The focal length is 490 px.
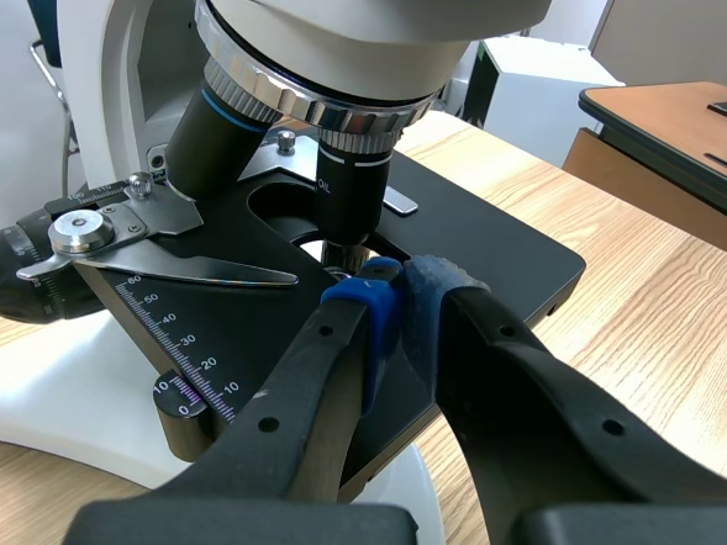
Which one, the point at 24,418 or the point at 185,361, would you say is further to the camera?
the point at 24,418

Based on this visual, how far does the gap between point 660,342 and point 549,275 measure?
32.5 centimetres

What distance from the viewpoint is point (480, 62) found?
1890 mm

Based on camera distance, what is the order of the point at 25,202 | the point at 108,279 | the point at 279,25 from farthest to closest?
the point at 25,202 > the point at 108,279 > the point at 279,25

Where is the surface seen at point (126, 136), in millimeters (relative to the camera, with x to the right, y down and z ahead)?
(-96, -55, 196)

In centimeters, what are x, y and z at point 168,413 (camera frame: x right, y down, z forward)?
(-4.6, 3.3, 11.2)

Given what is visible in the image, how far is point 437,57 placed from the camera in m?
0.111

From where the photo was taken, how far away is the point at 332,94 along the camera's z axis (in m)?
0.114

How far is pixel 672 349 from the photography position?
418 millimetres

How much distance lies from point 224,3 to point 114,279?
0.084m

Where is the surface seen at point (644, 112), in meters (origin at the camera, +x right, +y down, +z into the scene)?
(0.524, -0.298, 0.905)

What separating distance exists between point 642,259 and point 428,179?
0.409 m

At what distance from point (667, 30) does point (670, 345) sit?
6.854 ft

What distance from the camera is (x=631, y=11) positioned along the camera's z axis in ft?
6.723

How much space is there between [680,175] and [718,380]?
20.22 inches

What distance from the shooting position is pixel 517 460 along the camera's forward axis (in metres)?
0.084

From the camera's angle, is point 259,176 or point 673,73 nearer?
point 259,176

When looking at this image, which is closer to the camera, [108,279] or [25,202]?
[108,279]

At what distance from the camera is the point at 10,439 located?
257 millimetres

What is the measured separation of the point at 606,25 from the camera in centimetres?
214.1

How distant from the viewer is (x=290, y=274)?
0.499ft

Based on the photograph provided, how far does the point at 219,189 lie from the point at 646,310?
433 millimetres

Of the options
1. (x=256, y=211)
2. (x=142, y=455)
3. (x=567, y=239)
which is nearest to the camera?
(x=256, y=211)
